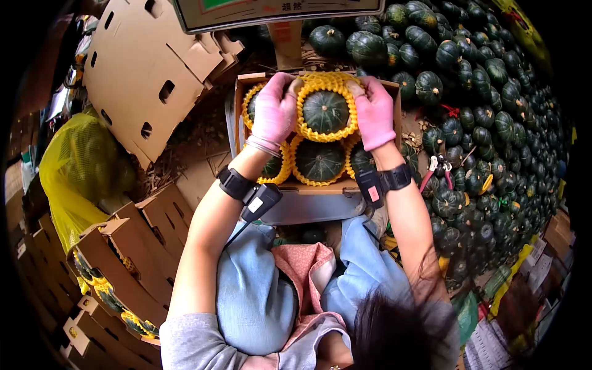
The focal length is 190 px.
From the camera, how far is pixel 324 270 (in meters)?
0.393

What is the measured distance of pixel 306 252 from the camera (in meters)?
0.416

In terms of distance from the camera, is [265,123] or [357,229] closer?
[265,123]

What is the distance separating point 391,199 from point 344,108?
0.165m

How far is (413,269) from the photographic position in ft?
0.844

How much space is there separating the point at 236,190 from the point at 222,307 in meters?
0.163

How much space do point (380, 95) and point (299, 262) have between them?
1.209 feet

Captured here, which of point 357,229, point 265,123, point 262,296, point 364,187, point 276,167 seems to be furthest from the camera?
point 357,229

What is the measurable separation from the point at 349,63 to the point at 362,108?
266 millimetres

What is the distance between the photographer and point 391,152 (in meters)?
0.252

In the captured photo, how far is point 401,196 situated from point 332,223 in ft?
1.118

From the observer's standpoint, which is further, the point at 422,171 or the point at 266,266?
the point at 422,171

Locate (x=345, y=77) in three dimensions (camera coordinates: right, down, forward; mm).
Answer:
(81, -166, 242)

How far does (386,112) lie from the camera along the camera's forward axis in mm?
239

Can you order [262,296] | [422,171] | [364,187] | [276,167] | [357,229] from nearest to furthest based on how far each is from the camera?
1. [262,296]
2. [364,187]
3. [276,167]
4. [357,229]
5. [422,171]

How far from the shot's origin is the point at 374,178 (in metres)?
0.272

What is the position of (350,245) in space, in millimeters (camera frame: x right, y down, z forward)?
(136, 136, 409)

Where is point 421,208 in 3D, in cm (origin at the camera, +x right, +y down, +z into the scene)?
(21.4, 3.5, 25.9)

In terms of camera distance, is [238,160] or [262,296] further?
[238,160]

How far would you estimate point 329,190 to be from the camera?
35.4 cm

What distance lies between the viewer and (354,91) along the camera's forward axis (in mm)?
241

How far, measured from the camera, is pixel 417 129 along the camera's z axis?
46.4 cm

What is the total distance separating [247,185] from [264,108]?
0.114 meters
